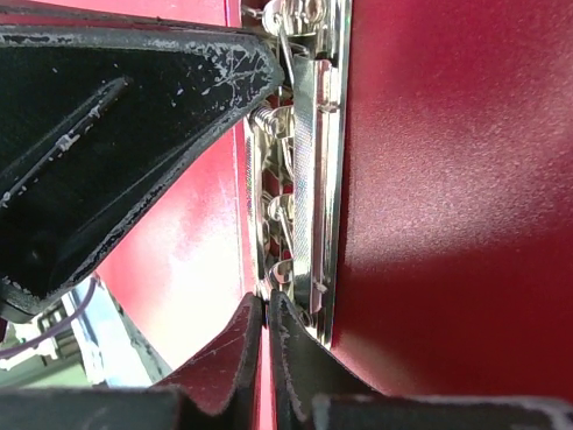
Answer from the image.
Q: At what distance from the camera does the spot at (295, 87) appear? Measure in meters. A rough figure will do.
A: about 0.11 meters
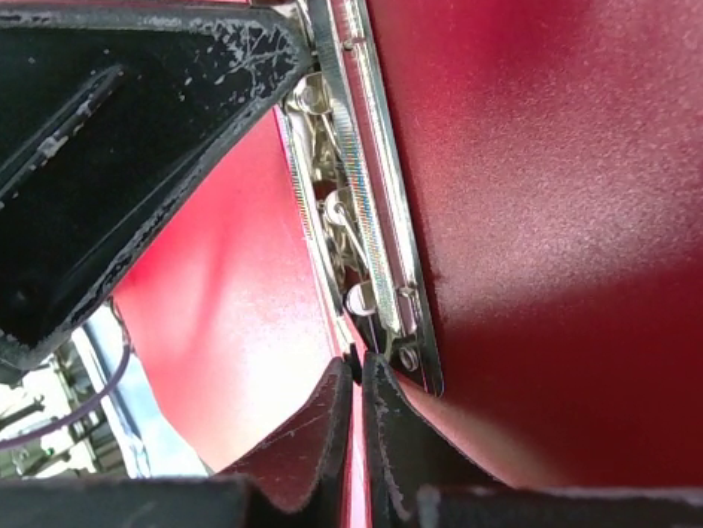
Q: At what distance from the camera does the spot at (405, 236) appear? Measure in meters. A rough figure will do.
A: about 0.13 meters
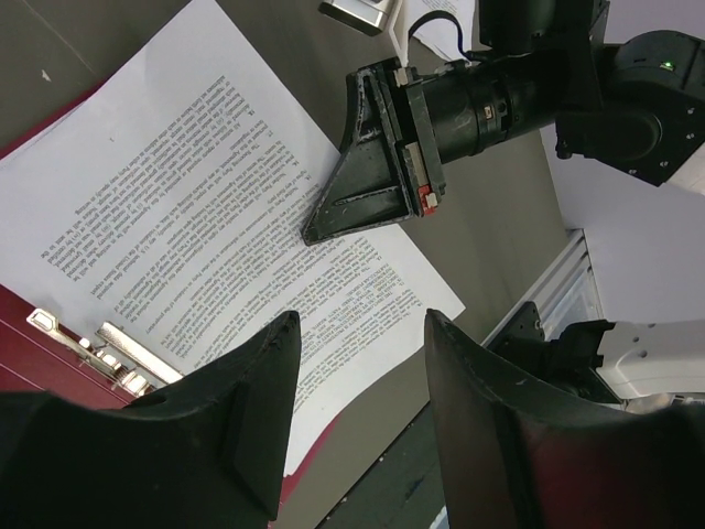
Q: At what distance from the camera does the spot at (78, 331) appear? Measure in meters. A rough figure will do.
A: about 0.27 meters
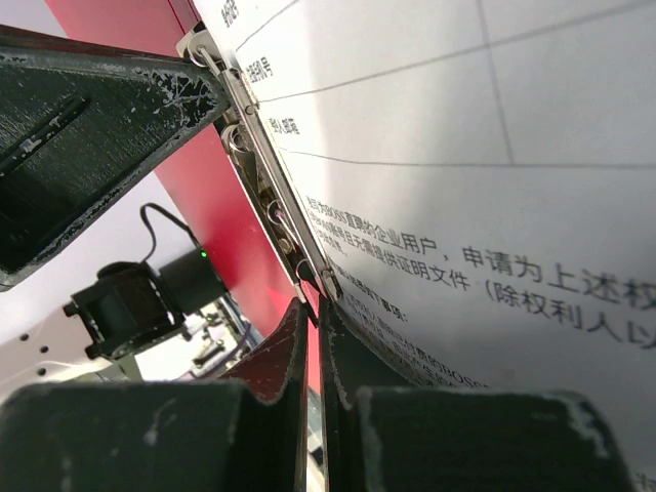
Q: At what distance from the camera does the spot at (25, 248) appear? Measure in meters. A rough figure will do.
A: about 0.12 meters
